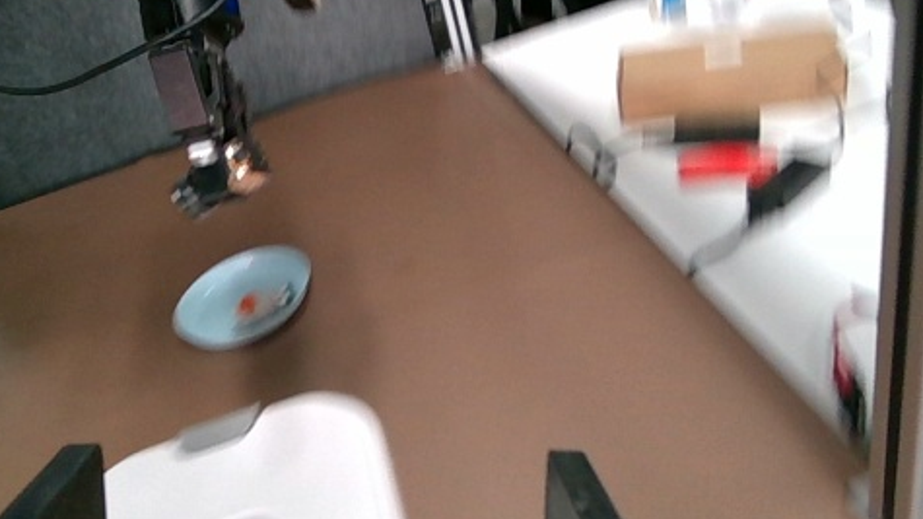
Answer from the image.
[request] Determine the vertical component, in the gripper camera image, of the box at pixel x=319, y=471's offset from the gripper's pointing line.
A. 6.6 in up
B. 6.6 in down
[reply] B
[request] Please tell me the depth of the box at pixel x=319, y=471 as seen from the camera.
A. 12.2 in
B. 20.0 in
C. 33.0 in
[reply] B
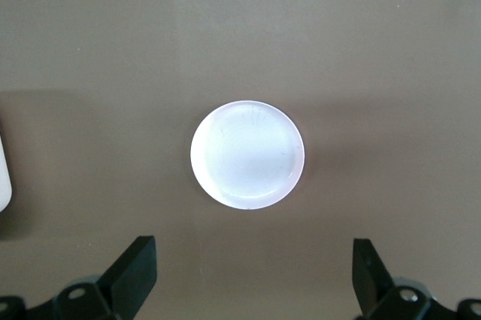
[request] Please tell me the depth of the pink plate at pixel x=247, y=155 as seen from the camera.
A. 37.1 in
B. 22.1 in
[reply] B
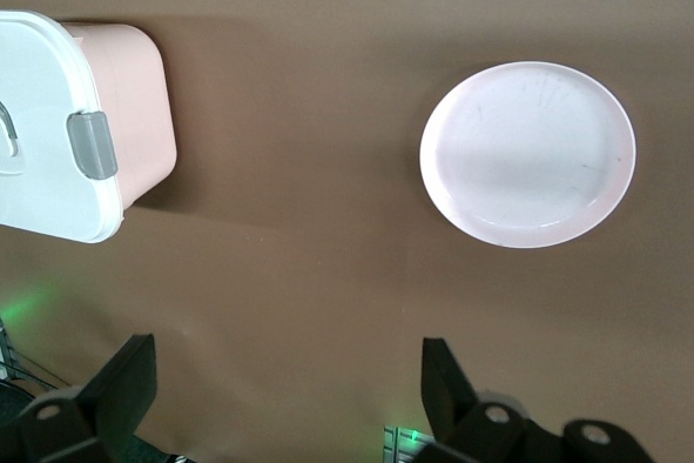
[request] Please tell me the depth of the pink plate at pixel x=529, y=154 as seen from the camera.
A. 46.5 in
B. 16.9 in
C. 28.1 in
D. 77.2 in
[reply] B
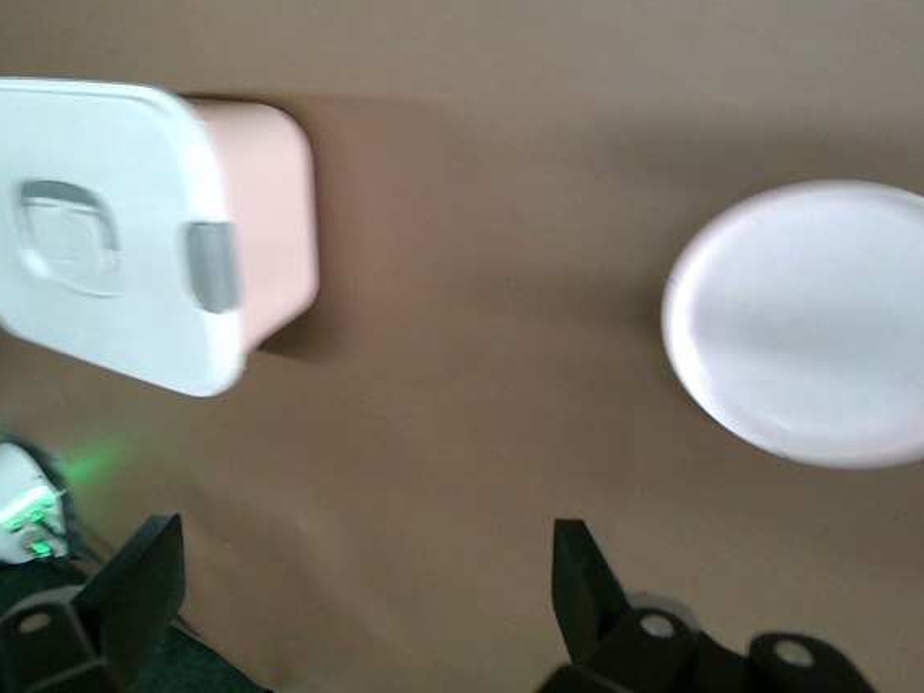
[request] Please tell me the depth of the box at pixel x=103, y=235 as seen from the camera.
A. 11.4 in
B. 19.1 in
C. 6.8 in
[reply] B
